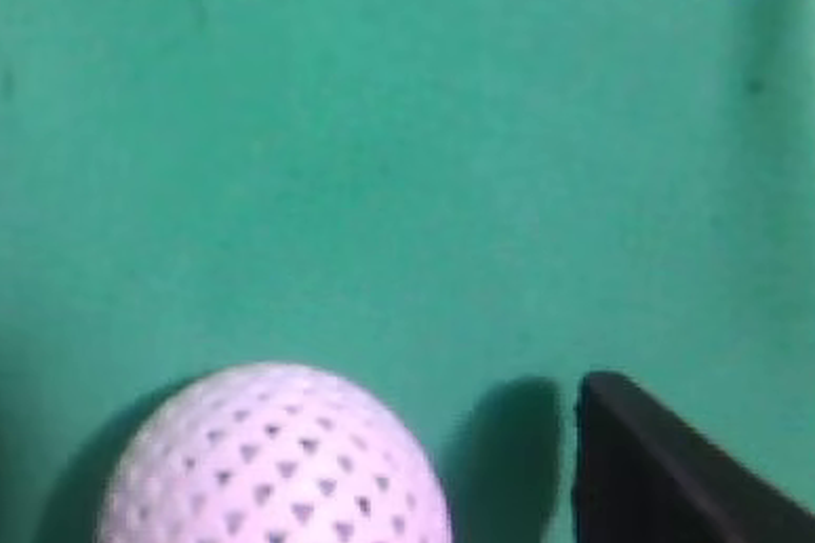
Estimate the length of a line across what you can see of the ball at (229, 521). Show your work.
Physical size: about 3.9 cm
Endpoints: (102, 521), (449, 521)
Size in the image = 449 - 102 = 347 px
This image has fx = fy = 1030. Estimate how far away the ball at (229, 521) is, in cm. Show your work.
Depth = focal length * physical size / size in the image = 1030 * 3.9 / 347 = 11.6 cm
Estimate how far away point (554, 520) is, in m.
0.138
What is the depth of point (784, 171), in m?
0.126
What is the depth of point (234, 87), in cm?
12.9
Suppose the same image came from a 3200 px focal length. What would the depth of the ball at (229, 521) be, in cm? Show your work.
Depth = focal length * physical size / size in the image = 3200 * 3.9 / 347 = 36.0 cm
